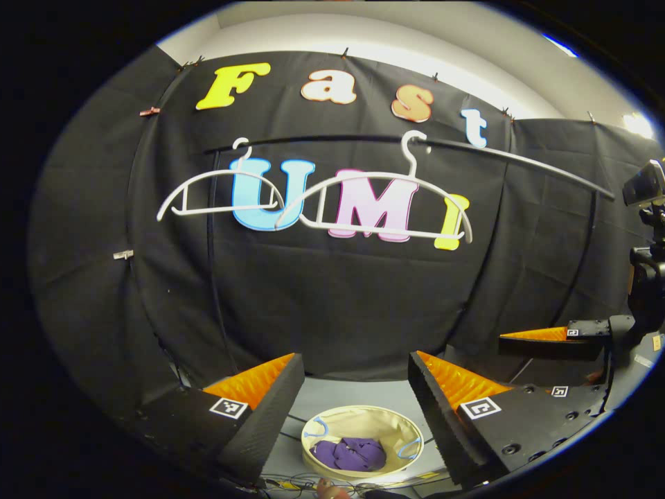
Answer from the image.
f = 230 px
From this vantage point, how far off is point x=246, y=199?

about 78.9 centimetres

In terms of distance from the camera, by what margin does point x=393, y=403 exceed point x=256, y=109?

about 13.0 centimetres

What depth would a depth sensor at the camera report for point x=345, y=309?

about 94.2 centimetres

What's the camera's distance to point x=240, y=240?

about 81.1 centimetres

